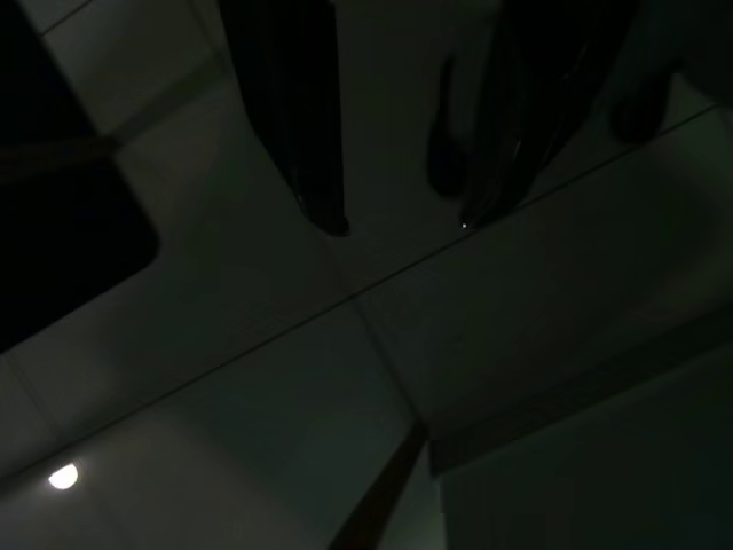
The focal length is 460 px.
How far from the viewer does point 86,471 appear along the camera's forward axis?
0.851 metres

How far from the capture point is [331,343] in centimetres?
74.3

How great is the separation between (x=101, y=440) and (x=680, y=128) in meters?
1.096

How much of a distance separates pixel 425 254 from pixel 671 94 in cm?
40.7

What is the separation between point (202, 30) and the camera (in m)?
0.677

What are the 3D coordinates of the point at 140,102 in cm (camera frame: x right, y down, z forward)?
(-35.4, -28.0, 70.3)

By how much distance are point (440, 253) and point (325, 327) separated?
0.716 feet

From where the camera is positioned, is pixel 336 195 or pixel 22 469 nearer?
pixel 336 195

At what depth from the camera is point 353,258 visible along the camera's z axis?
715 mm

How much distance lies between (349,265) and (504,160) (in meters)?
0.634

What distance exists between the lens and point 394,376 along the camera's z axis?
29.25 inches

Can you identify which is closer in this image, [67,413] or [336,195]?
[336,195]

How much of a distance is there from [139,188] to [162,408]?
0.390 metres

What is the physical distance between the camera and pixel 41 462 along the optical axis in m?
0.857

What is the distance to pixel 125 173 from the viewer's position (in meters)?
0.728

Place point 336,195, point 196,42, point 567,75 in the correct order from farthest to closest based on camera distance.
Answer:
point 196,42, point 336,195, point 567,75

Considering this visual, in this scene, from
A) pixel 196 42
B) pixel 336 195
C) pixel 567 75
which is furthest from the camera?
pixel 196 42

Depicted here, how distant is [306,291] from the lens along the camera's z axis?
2.401 ft

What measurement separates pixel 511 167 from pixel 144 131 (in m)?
0.762

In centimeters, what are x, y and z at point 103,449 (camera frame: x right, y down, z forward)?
(-49.3, 31.6, 84.1)

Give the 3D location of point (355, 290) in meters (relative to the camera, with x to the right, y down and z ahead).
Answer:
(-0.017, 0.014, 0.723)

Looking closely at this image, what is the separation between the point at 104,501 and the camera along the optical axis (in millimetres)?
856
